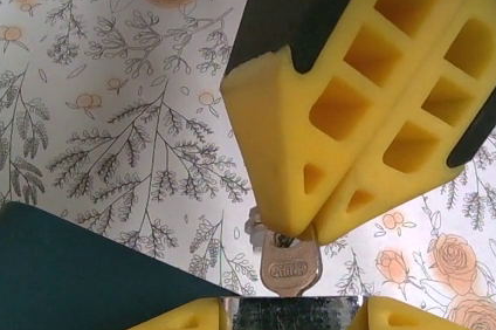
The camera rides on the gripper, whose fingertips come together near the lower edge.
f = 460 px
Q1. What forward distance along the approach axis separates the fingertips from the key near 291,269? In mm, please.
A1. 6 mm.

